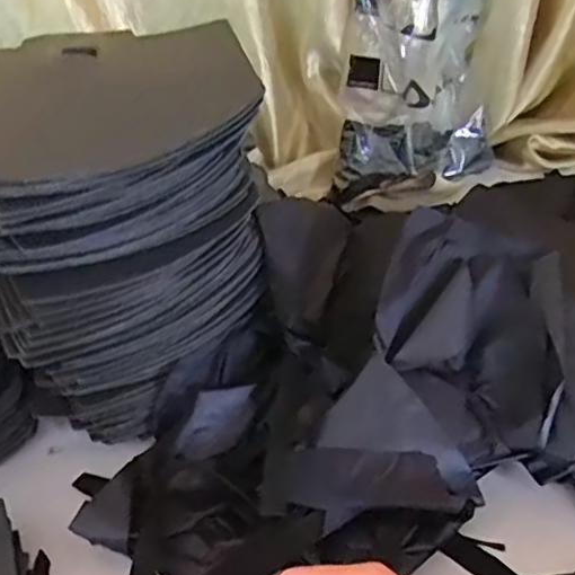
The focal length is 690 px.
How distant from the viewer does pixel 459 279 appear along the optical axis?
596 millimetres

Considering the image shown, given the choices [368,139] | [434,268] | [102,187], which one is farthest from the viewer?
[368,139]

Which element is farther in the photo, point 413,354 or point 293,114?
point 293,114

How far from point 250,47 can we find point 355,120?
0.559 feet

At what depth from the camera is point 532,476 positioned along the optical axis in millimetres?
586

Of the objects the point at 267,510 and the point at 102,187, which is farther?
the point at 267,510

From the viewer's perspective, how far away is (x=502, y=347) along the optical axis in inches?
22.51

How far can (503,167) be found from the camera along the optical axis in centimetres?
101.4

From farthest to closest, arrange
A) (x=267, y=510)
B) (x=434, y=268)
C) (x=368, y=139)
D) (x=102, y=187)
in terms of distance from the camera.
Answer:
(x=368, y=139) → (x=434, y=268) → (x=267, y=510) → (x=102, y=187)

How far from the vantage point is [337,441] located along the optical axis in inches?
21.44

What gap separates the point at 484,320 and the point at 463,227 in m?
0.085

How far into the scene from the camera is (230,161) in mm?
567

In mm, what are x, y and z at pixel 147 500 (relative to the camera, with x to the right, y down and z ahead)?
(-117, 176, 562)

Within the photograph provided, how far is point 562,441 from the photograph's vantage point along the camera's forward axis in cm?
54.2

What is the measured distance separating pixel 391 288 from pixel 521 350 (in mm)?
117

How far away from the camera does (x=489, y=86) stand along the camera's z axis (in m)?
0.978

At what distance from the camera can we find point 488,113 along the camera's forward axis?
1.005 m

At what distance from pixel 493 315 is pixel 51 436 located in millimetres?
420

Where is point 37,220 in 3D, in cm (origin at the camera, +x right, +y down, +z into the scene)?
(-16.8, -4.5, 46.4)

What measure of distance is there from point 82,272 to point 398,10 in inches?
23.75

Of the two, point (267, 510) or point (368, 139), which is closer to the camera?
point (267, 510)

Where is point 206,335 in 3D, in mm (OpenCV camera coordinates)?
(-71, 42, 603)

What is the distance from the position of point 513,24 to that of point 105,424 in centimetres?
70.0
